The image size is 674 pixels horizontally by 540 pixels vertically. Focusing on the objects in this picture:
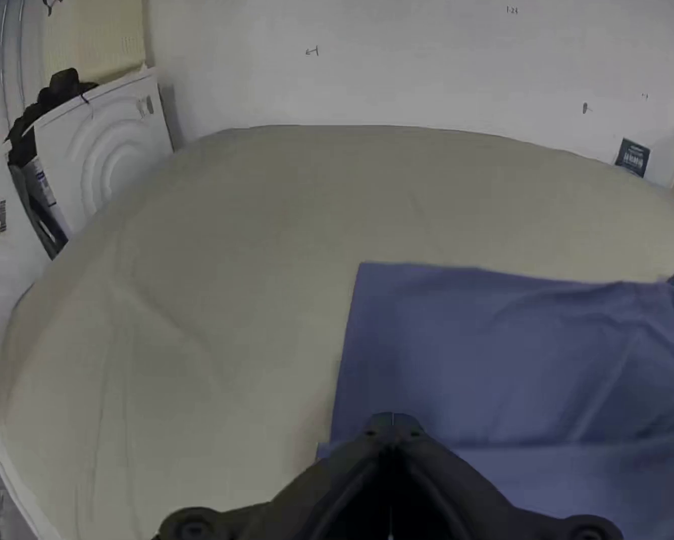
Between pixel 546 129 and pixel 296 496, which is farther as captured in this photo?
pixel 546 129

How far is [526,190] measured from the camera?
45.6cm

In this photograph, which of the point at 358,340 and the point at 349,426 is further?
the point at 358,340

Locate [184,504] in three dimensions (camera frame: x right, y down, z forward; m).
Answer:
(-0.130, 0.171, 0.152)

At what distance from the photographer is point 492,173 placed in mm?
515

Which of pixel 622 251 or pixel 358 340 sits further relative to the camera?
pixel 622 251

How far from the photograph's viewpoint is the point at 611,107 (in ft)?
1.951

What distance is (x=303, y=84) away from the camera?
886mm

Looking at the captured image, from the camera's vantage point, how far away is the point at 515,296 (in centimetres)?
25.6

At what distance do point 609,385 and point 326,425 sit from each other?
0.257 metres

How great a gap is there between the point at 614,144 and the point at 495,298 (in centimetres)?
110.4

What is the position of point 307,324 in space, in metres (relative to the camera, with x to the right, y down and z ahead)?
(-0.028, 0.051, 0.267)

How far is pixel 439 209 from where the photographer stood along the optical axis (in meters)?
0.402

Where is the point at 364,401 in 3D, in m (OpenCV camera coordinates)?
(0.018, 0.101, 0.205)

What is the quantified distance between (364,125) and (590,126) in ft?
2.759

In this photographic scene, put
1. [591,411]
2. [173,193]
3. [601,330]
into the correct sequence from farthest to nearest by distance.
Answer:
1. [173,193]
2. [601,330]
3. [591,411]

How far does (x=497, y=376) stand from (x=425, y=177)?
396 millimetres

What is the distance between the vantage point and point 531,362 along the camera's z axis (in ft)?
0.660

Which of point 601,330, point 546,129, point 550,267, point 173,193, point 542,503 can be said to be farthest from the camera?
point 546,129

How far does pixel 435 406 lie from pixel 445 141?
724 millimetres

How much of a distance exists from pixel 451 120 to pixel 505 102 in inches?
7.98

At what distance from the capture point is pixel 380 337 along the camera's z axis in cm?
24.6

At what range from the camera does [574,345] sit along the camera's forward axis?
0.660 ft
